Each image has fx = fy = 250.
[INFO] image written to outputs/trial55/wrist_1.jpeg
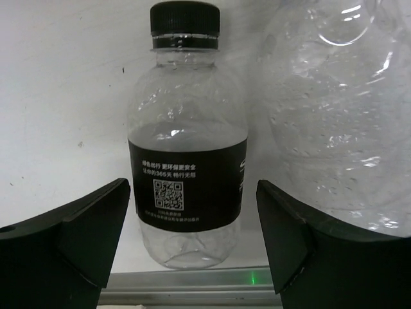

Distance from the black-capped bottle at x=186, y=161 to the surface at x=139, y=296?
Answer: about 21.5 cm
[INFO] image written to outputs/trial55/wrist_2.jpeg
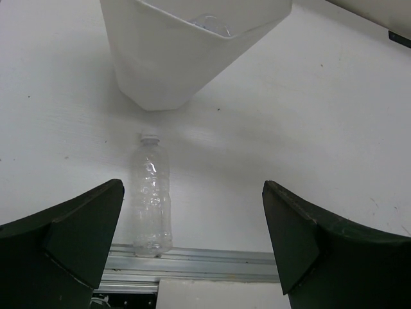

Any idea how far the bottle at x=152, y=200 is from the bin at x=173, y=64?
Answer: about 25.6 cm
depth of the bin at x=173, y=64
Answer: about 28.4 cm
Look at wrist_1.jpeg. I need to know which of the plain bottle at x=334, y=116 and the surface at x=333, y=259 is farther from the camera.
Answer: the plain bottle at x=334, y=116
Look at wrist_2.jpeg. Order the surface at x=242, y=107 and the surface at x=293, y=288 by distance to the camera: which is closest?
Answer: the surface at x=293, y=288
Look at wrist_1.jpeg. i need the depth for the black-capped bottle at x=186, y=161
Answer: about 11.0 cm
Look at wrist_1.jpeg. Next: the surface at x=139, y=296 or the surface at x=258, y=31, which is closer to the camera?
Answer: the surface at x=258, y=31
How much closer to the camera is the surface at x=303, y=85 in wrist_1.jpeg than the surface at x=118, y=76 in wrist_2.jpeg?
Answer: 27.2 cm
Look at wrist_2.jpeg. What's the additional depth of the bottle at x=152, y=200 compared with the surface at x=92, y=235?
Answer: about 34.5 cm
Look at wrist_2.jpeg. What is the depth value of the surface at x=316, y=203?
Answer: about 57.7 cm
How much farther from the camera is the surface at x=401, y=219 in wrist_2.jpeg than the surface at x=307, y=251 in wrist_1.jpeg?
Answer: 58.3 cm
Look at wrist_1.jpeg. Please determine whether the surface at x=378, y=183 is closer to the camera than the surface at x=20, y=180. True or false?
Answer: true
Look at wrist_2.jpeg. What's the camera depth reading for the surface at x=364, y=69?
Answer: about 71.8 cm
